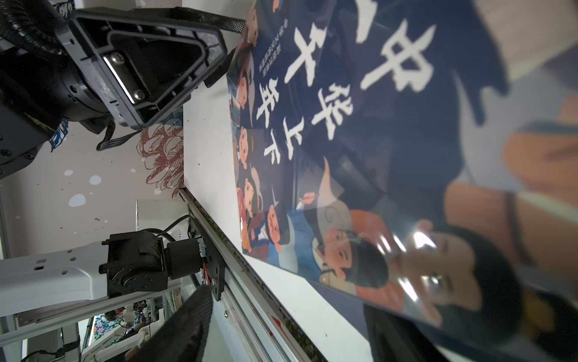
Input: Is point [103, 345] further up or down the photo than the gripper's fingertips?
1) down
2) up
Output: 1
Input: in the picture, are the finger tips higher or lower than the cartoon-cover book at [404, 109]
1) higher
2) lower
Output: 2
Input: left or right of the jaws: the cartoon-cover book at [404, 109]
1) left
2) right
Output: 2
